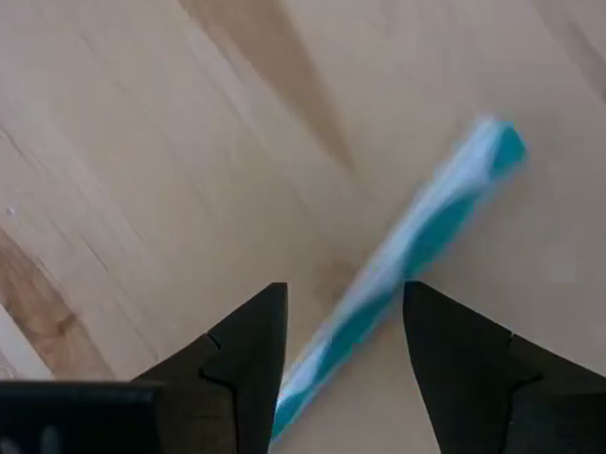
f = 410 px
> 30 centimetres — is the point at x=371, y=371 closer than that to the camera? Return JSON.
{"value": true}
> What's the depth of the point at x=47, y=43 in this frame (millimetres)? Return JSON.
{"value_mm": 117}
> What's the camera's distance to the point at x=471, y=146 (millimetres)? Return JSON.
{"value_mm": 110}
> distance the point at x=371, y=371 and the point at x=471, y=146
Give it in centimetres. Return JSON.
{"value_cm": 6.8}
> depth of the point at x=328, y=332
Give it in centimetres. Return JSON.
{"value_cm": 11.3}
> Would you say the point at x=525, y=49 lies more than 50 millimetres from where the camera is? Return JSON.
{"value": true}
